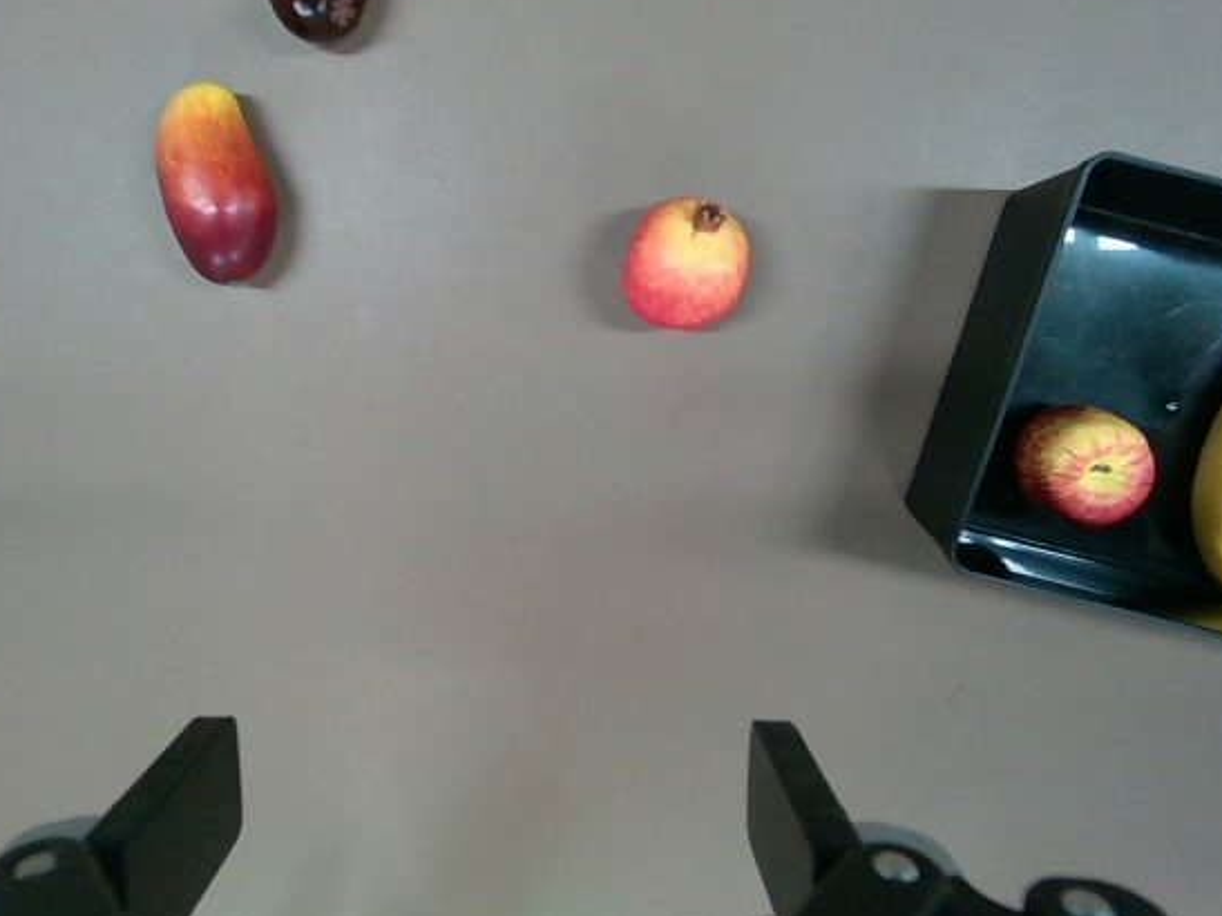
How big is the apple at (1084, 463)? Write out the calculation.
Physical span: about 6.8 cm
Opposite edges: (1059, 515), (1110, 413)
Apparent span = sqrt((1110 - 1059)^2 + (515 - 413)^2) = 114 px
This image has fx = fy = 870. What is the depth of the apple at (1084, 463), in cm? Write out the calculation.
Depth = focal length * physical span / apparent span = 870 * 6.8 / 114 = 51.9 cm
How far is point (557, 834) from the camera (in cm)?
65.1
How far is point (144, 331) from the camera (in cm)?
59.2
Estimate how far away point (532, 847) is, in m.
0.65
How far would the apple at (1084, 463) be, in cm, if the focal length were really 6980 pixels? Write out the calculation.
Depth = focal length * physical span / apparent span = 6980 * 6.8 / 114 = 416.4 cm
